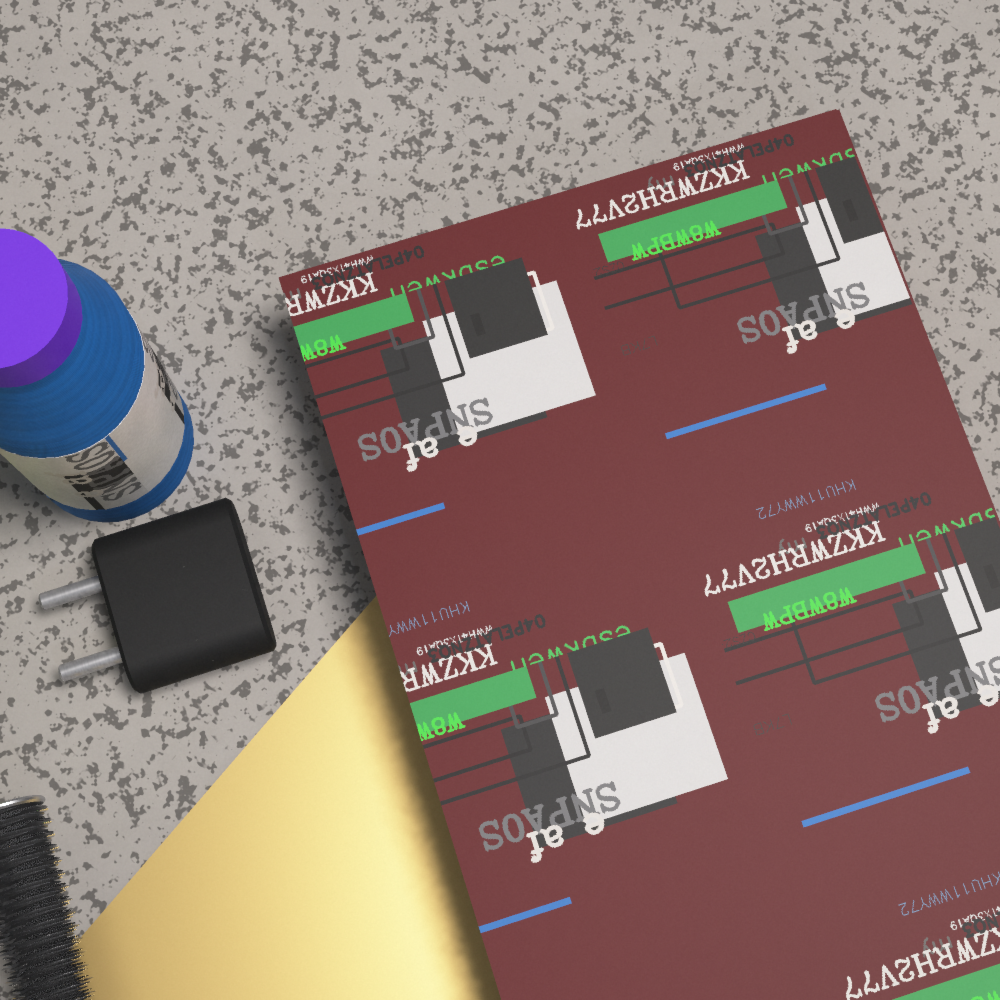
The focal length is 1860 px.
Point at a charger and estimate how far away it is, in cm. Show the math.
Pixel: (174, 598)
Endpoints: (128, 529), (176, 681)
Size in the image = sqrt((176 - 128)^2 + (681 - 529)^2) = 159 px
Real size: about 4.0 cm
Depth = focal length * real size / size in the image = 1860 * 4.0 / 159 = 46.8 cm
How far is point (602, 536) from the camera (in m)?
0.444
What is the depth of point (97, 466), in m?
0.429
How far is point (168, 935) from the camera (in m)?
0.456
